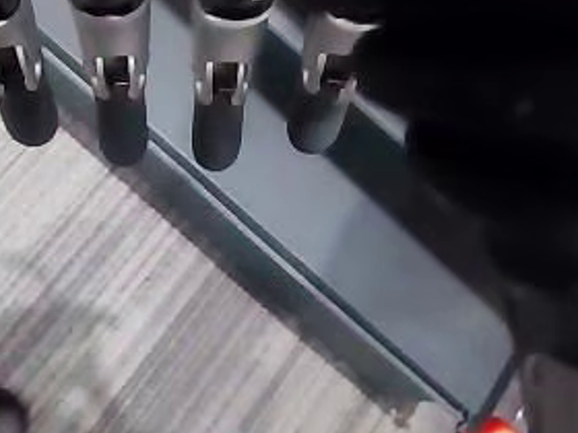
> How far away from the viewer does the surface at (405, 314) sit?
It's about 538mm away.
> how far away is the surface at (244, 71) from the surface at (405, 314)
Somewhere around 410mm.
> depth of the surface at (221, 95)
Its depth is about 164mm.
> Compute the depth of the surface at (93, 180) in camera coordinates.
Roughly 595mm from the viewpoint.
